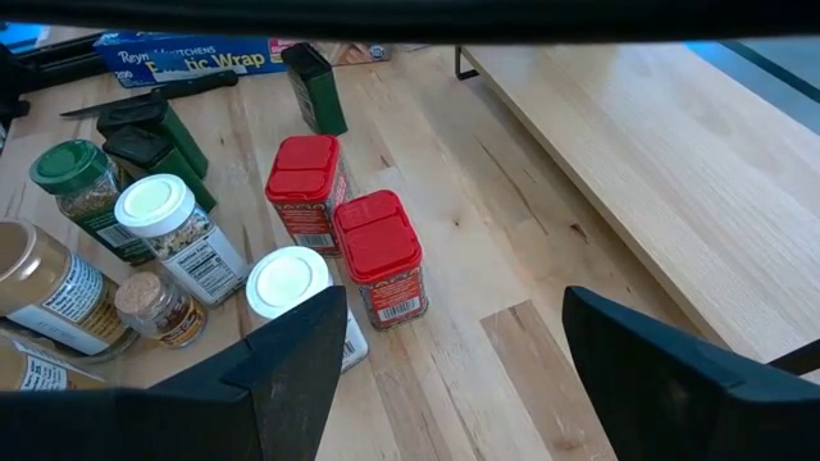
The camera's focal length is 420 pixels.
### Looking at the red-lidded jar located at column 379, row 243, how wide is it?
0.046 m

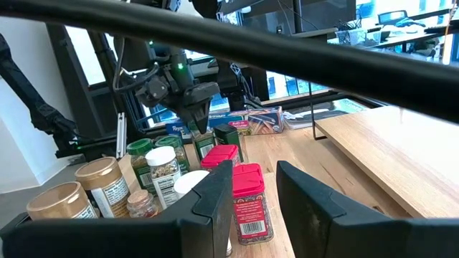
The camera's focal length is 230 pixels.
### Looking at the lid located at column 160, row 156, how wide is it?
0.041 m

